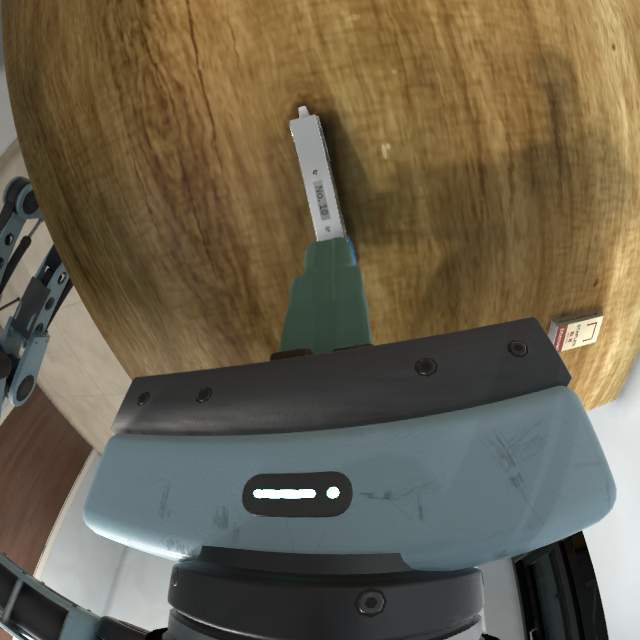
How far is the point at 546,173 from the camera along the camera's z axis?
0.158 m

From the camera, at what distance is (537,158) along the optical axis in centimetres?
15.3

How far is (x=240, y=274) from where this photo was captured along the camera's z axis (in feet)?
0.717

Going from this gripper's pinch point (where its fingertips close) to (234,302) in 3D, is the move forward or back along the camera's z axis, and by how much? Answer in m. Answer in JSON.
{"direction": "forward", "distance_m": 0.082}

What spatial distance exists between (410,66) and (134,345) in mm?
323

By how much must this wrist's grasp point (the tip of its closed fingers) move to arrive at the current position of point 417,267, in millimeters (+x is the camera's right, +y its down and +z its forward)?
(63, -6, 58)

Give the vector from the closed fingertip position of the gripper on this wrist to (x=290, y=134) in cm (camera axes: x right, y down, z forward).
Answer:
(-2.3, -8.2, 1.4)

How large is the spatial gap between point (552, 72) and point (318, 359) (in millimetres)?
241

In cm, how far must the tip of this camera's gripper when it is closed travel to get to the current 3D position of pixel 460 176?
10.7

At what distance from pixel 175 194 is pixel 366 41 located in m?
0.160

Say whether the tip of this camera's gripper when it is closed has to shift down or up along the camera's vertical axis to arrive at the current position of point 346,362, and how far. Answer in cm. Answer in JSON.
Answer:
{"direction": "down", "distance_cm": 4.0}

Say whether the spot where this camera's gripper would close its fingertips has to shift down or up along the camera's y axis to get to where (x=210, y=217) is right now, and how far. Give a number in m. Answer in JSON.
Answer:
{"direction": "up", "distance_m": 0.040}

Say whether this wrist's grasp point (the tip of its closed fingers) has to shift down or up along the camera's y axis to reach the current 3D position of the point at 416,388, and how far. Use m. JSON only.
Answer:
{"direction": "down", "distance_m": 0.044}

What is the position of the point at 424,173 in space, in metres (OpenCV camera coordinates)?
(0.066, -0.092, 0.171)

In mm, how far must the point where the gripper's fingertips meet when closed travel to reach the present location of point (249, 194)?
81

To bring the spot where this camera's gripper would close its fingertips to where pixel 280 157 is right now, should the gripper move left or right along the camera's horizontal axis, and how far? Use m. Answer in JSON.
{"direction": "left", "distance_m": 0.030}

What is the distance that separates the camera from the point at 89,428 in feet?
5.927

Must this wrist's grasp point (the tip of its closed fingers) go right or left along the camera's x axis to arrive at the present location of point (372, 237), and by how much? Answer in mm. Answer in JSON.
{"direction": "right", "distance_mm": 29}

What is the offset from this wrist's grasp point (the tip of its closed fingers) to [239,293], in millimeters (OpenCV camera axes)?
(-66, 11, 78)

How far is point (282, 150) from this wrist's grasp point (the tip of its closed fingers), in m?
0.081
